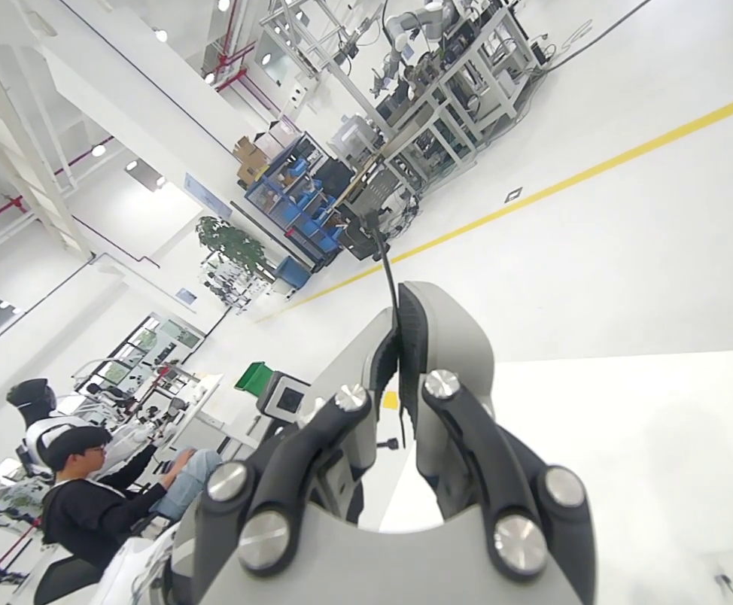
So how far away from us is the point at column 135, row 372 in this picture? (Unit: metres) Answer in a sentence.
Seen from the camera, the point at column 135, row 372 lies at a depth of 5.999 metres.
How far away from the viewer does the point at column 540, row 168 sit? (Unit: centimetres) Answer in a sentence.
The point at column 540, row 168 appears at a camera distance of 228.5 centimetres.
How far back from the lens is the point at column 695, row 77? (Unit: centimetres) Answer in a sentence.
The camera is separated from the point at column 695, row 77 by 163.1 centimetres.
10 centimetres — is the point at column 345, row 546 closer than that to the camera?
Yes
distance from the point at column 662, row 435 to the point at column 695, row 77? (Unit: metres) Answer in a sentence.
The point at column 695, row 77 lies at a distance from the point at column 662, row 435 of about 2.390 metres.
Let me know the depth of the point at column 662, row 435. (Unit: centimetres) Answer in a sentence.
The point at column 662, row 435 sits 28.9 centimetres from the camera.
